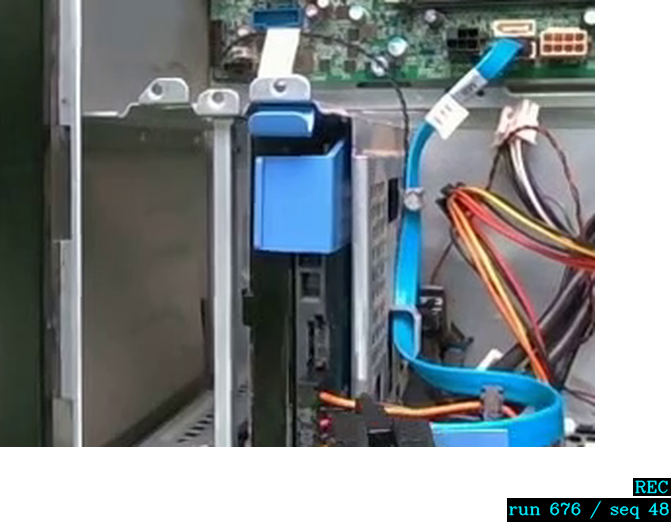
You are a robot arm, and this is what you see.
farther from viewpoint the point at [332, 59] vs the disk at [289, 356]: the point at [332, 59]
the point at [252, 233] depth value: 22 cm
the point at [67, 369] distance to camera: 22 cm
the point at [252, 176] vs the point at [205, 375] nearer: the point at [252, 176]
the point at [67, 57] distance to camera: 21 cm
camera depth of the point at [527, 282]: 34 cm
